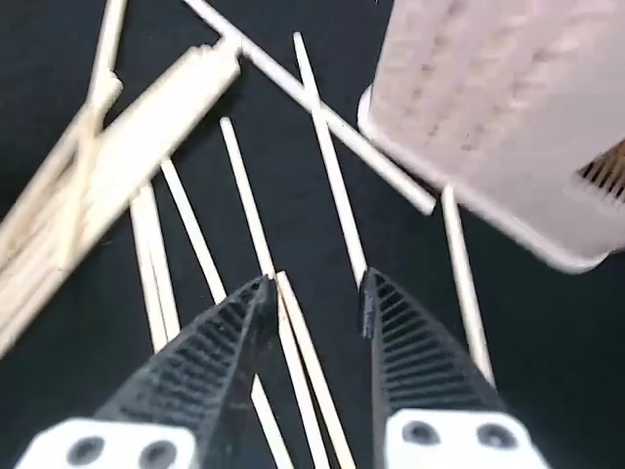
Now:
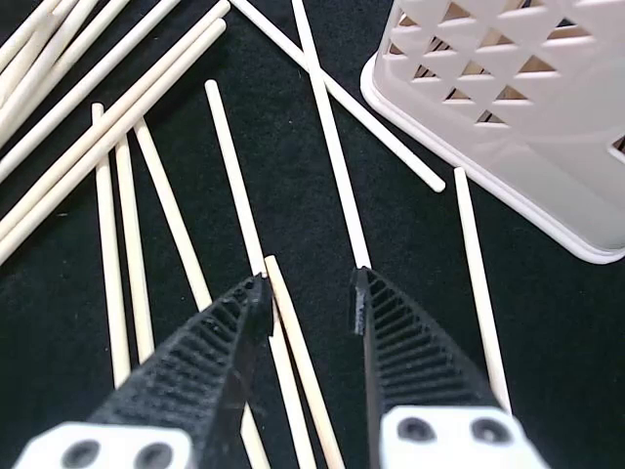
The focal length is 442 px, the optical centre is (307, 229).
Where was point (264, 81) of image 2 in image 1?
[271, 116]
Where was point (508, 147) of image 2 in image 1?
[488, 169]
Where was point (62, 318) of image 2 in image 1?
[106, 330]
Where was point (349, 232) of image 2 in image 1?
[348, 247]
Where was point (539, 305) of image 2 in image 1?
[523, 309]
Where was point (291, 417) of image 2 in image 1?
[302, 412]
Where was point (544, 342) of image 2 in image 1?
[528, 342]
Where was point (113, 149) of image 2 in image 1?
[145, 185]
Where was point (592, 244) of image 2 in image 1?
[573, 253]
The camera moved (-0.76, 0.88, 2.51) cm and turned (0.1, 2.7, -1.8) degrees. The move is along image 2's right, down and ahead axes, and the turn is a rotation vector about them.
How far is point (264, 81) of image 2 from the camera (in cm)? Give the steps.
In image 1: (271, 116)
Lens distortion: small
Without the rotation = (271, 116) rotated by (-0.1, -2.7, 1.8) degrees = (254, 115)
Parallax in y = 115 - 81 = 34 px
Pixels from centre = 115 - 229 = -114 px
Depth = (focal length * move down - pixels from centre * move ahead) / parallax = (442 * 0.88 - (-114) * 2.51) / 34 = (388.96 - (-286.14)) / 34 = 675.1 / 34 = 19.9 cm
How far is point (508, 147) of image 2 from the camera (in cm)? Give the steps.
In image 1: (488, 169)
Lens distortion: small
Without the rotation = (488, 169) rotated by (-0.1, -2.7, 1.8) degrees = (466, 176)
Parallax in x = 466 - 508 = -42 px
Pixels from centre = 466 - 307 = 159 px
Depth = (focal length * move right - pixels from centre * move ahead) / parallax = (442 * (-0.76) - 159 * 2.51) / (-42) = (-335.92 - 399.09) / (-42) = -735.01 / (-42) = 17.5 cm
